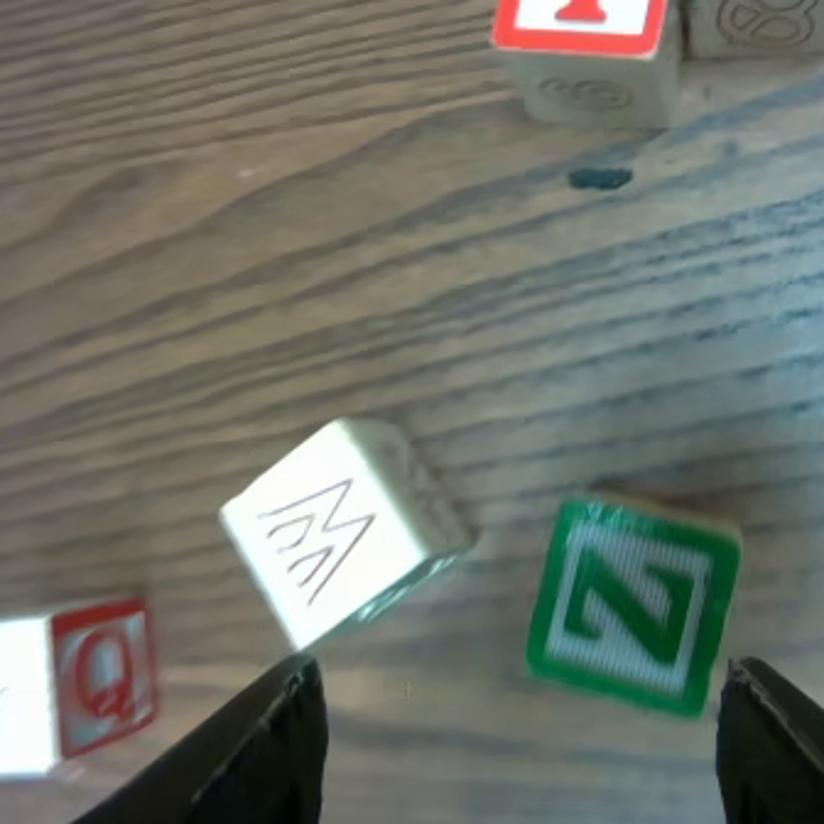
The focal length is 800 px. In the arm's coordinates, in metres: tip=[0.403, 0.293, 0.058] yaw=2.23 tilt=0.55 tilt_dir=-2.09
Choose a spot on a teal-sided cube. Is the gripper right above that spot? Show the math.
Teal-sided cube: at (641, 560)
Spot straight below the gripper: (566, 641)
Error right in the image ≈ 0.012 m
Error up in the image ≈ 0.014 m
Image right, in the arm's axes = (cos(yaw), sin(yaw)) = (cos(2.23), sin(2.23)) = (-0.612, 0.790)
Image up, in the arm's axes = (-sin(yaw), cos(yaw)) = (-0.790, -0.612)
Move = error right × image right + error up × image up = 0.012 × (-0.612, 0.790) + 0.014 × (-0.790, -0.612) = (-0.018, 0.001) m
Goal = tip + move = (0.403, 0.293) + (-0.018, 0.001) = (0.385, 0.294) m
Length of the move = √((-0.018)² + 0.001²) = 0.018 m
Lined up (within 0.02 m)? 0.018 < 0.02, so yes
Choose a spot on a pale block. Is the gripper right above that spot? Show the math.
Pale block: at (761, 15)
Spot straight below the gripper: (566, 641)
Error right in the image ≈ 0.032 m
Error up in the image ≈ 0.110 m
Image right, in the arm's axes = (cos(yaw), sin(yaw)) = (cos(2.23), sin(2.23)) = (-0.612, 0.790)
Image up, in the arm's axes = (-sin(yaw), cos(yaw)) = (-0.790, -0.612)
Move = error right × image right + error up × image up = 0.032 × (-0.612, 0.790) + 0.110 × (-0.790, -0.612) = (-0.106, -0.042) m
Goal = tip + move = (0.403, 0.293) + (-0.106, -0.042) = (0.297, 0.251) m
Length of the move = √((-0.106)² + (-0.042)²) = 0.114 m
Lined up (within 0.02 m)? 0.114 ≥ 0.02, so no
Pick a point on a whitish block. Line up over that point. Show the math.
Whitish block: at (347, 530)
Spot straight below the gripper: (566, 641)
Error right in the image ≈ -0.040 m
Error up in the image ≈ 0.017 m
Image right, in the arm's axes = (cos(yaw), sin(yaw)) = (cos(2.23), sin(2.23)) = (-0.612, 0.790)
Image up, in the arm's axes = (-sin(yaw), cos(yaw)) = (-0.790, -0.612)
Move = error right × image right + error up × image up = -0.040 × (-0.612, 0.790) + 0.017 × (-0.790, -0.612) = (0.011, -0.042) m
Goal = tip + move = (0.403, 0.293) + (0.011, -0.042) = (0.414, 0.251) m
Length of the move = √(0.011² + (-0.042)²) = 0.043 m
Lined up already (within 0.02 m)? 0.043 ≥ 0.02, so no
